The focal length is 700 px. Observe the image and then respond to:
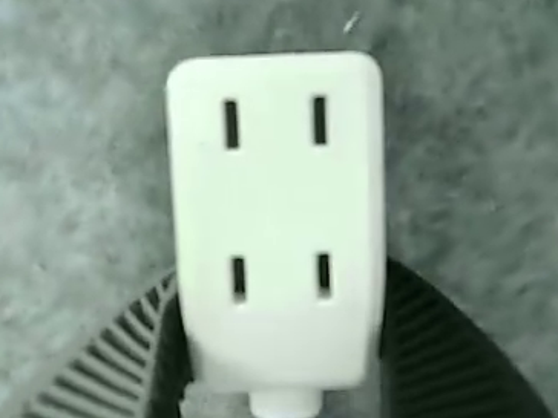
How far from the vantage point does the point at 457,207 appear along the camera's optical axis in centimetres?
11.6

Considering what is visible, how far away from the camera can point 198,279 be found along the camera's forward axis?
0.103 metres

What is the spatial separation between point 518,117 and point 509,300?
3.3 cm

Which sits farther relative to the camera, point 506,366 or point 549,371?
point 549,371

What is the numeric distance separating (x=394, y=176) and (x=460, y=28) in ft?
0.084

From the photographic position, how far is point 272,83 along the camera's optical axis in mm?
95

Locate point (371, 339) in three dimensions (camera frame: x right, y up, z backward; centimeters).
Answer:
(1.4, -2.0, -10.7)

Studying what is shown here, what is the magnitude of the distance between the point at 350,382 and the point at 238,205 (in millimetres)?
32

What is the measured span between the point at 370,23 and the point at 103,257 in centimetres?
6.0

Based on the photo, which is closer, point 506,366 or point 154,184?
point 506,366

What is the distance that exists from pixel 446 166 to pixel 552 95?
0.020 metres

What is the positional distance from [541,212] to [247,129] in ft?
0.177

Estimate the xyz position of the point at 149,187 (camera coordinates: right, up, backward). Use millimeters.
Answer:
(-22, 4, -117)

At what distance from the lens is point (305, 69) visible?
0.095 m

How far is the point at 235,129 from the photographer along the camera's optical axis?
0.318 ft

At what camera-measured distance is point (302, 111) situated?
0.096 metres

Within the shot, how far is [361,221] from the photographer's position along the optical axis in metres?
0.101

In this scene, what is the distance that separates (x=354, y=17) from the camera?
105 mm

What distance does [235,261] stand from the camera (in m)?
0.104

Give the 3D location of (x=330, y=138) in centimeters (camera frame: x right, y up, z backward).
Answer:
(0.7, 1.0, -9.7)
